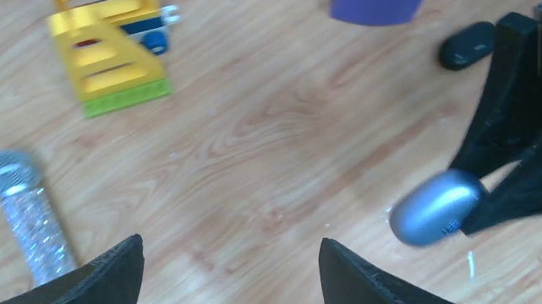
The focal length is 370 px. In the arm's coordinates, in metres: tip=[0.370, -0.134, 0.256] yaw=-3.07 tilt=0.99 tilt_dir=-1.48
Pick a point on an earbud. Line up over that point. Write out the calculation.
Earbud: pixel (429, 215)
Spot straight below the gripper: (240, 241)
Gap right in the image ~ 0.126 m
Gap up in the image ~ 0.019 m
Image right, in the arm's axes = (cos(yaw), sin(yaw)) = (cos(-3.07), sin(-3.07)) = (-0.997, -0.072)
Image up, in the arm's axes = (-sin(yaw), cos(yaw)) = (0.072, -0.997)
Move = gap right * image right + gap up * image up = 0.126 * (-0.997, -0.072) + 0.019 * (0.072, -0.997) = (-0.124, -0.028) m
Target = tip + move = (0.370, -0.134) + (-0.124, -0.028) = (0.246, -0.162) m
Distance to move = sqrt((-0.124)**2 + (-0.028)**2) = 0.127 m
Already lined up (within 0.02 m)? 0.127 >= 0.02, so no
